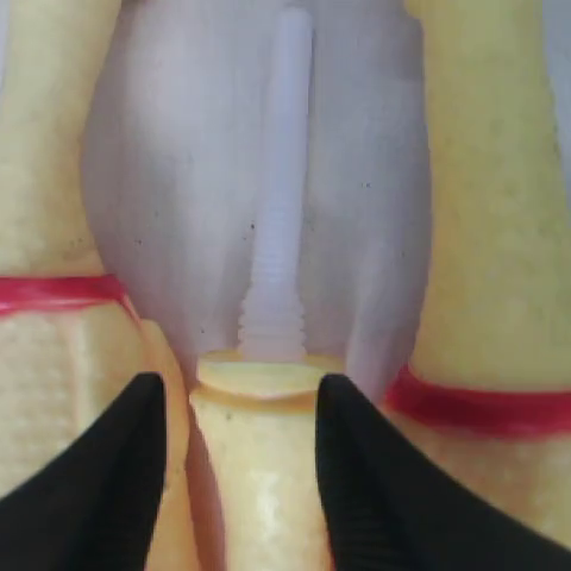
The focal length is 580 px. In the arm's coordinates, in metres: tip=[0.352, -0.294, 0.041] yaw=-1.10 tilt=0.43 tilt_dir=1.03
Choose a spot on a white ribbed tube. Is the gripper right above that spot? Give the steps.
White ribbed tube: pixel (270, 333)
Where the gripper would land: (261, 395)
Gap right in the image ≈ -0.004 m
Gap up in the image ≈ 0.011 m
Image right, in the arm's axes = (cos(yaw), sin(yaw)) = (cos(-1.10), sin(-1.10)) = (0.454, -0.891)
Image up, in the arm's axes = (-sin(yaw), cos(yaw)) = (0.891, 0.454)
Move = gap right × image right + gap up × image up = -0.004 × (0.454, -0.891) + 0.011 × (0.891, 0.454) = (0.008, 0.009) m
Goal = tip + move = (0.352, -0.294) + (0.008, 0.009) = (0.360, -0.285) m
Length of the move = √(0.008² + 0.009²) = 0.012 m
Lined up (within 0.02 m)? 0.012 < 0.02, so yes
